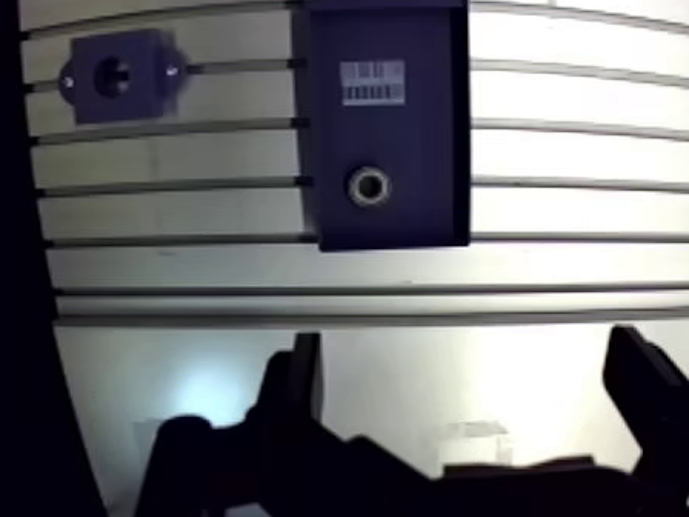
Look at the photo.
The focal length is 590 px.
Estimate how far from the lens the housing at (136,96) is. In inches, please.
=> 17.4 inches
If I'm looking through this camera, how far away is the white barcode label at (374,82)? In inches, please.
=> 18.1 inches
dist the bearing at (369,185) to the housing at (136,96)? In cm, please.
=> 20.9 centimetres
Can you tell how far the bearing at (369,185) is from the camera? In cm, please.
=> 48.8 centimetres
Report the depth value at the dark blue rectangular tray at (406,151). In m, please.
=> 0.480 metres
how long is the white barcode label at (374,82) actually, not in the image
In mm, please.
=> 52 millimetres
